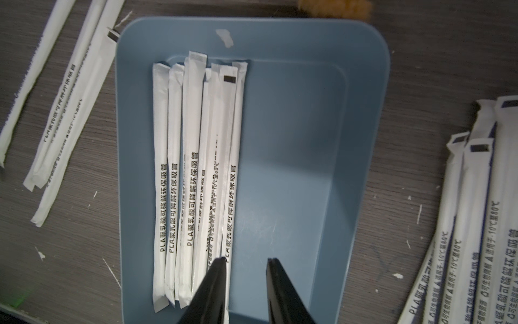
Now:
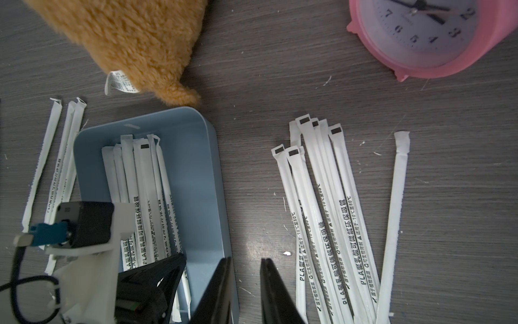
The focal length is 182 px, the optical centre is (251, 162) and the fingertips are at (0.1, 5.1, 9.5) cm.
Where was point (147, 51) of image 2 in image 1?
out of view
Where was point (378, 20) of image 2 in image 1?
out of view
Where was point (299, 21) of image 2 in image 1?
out of view
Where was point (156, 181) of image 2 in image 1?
[234, 138]
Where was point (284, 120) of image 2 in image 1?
[468, 96]
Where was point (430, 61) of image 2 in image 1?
out of view
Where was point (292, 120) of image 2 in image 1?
[486, 98]
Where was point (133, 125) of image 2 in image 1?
[227, 36]
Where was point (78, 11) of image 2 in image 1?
out of view
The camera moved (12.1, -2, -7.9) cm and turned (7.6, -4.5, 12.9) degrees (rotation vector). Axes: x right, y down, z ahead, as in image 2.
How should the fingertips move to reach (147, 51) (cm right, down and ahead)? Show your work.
Match in image 1: out of view, so can't triangulate
Depth by eye ≈ 15.5 cm
Right of the camera ≈ -8.8 cm
Down from the camera ≈ -8.9 cm
From the fingertips = (right, down, depth) - fingertips = (-8.8, -8.9, 15.5) - (0.1, 5.1, 9.5) = (-8.9, -14.0, 6.0) cm
Would closing now pinch that exact spot? no
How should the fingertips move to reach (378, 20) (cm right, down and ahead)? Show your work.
Match in image 1: out of view, so can't triangulate
Depth by eye ≈ 15.9 cm
Right of the camera ≈ 11.2 cm
Down from the camera ≈ -11.6 cm
From the fingertips = (right, down, depth) - fingertips = (11.2, -11.6, 15.9) - (0.1, 5.1, 9.5) = (11.1, -16.7, 6.4) cm
Would closing now pinch that exact spot? no
